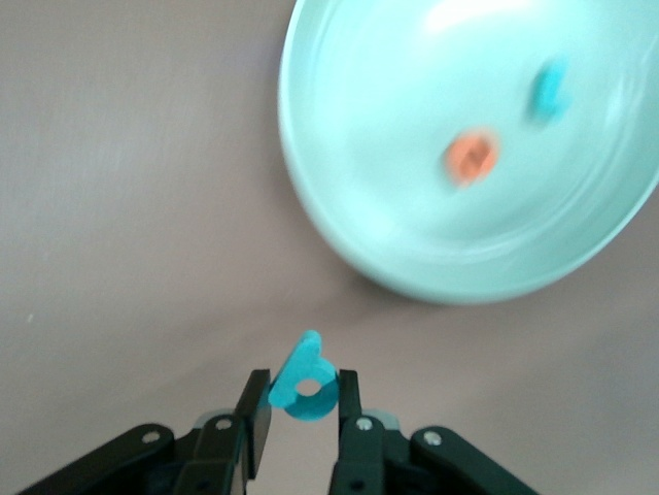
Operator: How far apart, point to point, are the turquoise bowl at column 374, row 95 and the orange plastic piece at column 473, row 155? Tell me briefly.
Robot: ~61 mm
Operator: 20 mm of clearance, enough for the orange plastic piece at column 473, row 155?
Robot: no
